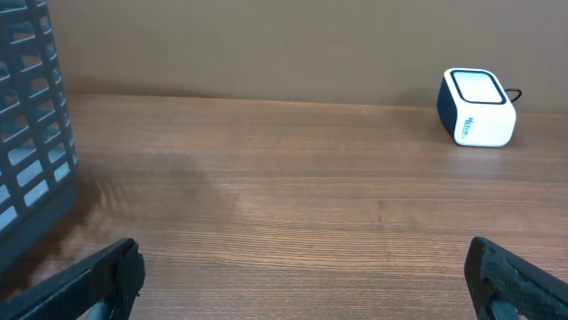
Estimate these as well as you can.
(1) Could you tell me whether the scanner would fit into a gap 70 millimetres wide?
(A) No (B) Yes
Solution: A
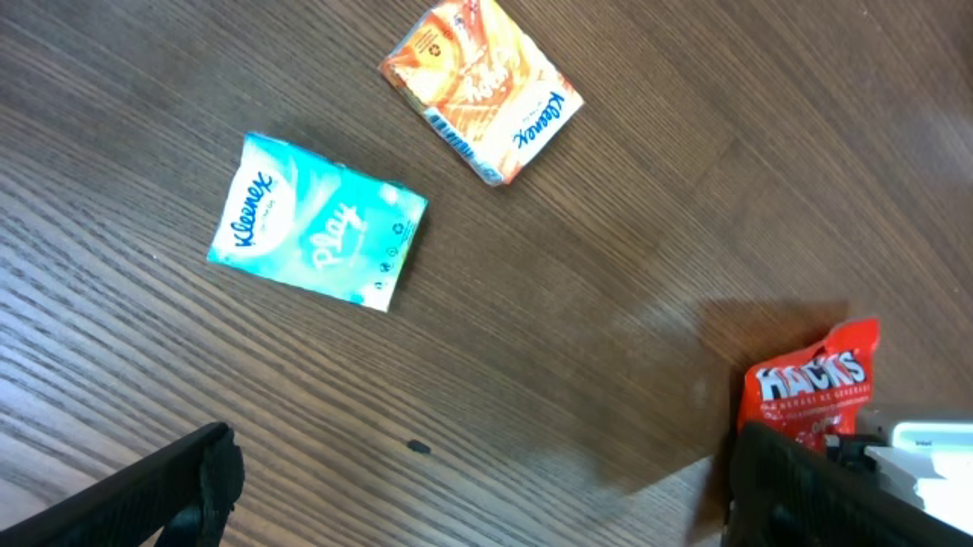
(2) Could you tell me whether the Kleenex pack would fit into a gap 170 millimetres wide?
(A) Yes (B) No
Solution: A
